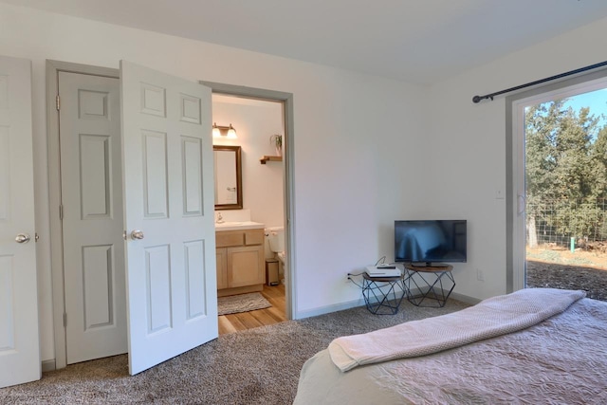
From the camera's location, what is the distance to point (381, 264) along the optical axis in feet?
11.4

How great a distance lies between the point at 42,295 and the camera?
2.15m

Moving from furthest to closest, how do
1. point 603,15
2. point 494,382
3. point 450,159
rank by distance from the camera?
point 450,159
point 603,15
point 494,382

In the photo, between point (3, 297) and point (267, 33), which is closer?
point (3, 297)

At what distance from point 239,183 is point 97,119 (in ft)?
7.40

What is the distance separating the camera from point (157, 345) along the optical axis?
221 centimetres

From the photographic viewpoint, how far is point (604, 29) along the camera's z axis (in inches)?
93.7

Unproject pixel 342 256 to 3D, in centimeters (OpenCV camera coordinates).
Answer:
(40, 55, 328)

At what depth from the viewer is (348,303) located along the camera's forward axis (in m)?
3.30

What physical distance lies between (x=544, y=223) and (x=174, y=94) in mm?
3223

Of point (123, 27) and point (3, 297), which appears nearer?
point (3, 297)

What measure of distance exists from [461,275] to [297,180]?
6.83ft

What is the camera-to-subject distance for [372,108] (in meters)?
3.46

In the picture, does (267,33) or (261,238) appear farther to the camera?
(261,238)

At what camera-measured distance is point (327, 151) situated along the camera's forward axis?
3.19 m

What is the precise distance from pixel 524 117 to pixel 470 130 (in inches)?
19.6

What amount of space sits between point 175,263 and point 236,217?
2085 mm

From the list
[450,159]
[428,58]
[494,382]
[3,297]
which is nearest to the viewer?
[494,382]

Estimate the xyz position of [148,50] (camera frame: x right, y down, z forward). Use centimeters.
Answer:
(-118, -115, 246)

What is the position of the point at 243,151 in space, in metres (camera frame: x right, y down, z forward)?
(-0.84, -0.72, 4.53)

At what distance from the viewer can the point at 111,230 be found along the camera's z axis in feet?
7.71

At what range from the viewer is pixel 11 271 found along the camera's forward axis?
1992 millimetres

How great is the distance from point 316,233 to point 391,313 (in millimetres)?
1057
